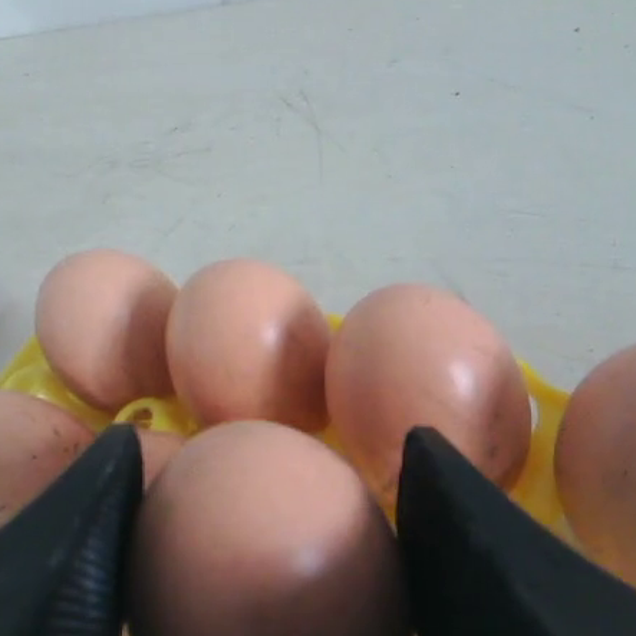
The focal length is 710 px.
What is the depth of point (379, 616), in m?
0.089
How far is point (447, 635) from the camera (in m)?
0.094
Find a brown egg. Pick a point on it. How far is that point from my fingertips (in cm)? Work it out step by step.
Where the fingertips would meet: pixel (273, 475), depth ≈ 12.0 cm
Brown egg: pixel (267, 554), depth ≈ 8.6 cm
Forward = object depth - fingertip depth = 8.6 - 12.0 = -3.4 cm
Right of the fingertips ≈ -0.1 cm
Down from the fingertips ≈ 0.1 cm
Distance = √(forward² + right² + down²) = √((-3.4)² + (-0.1)² + 0.1²) = 3.4 cm
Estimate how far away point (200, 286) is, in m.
0.174
